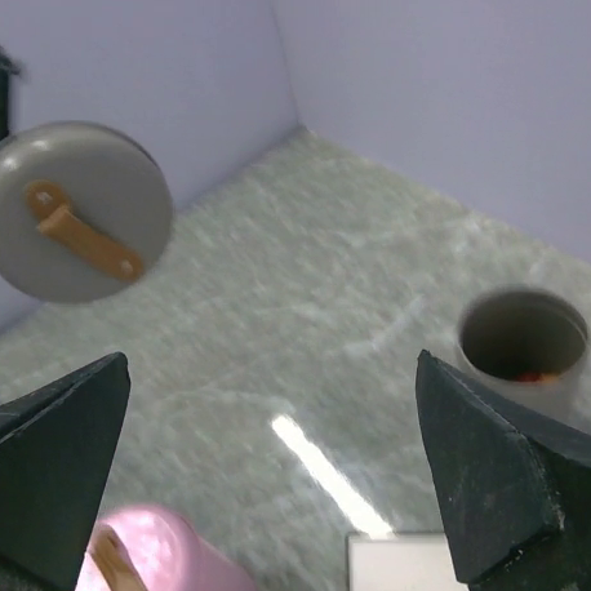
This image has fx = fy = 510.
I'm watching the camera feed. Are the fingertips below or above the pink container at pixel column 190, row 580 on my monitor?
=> above
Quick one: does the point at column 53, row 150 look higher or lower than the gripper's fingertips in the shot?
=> higher
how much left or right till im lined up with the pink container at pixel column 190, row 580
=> left 2.5 inches
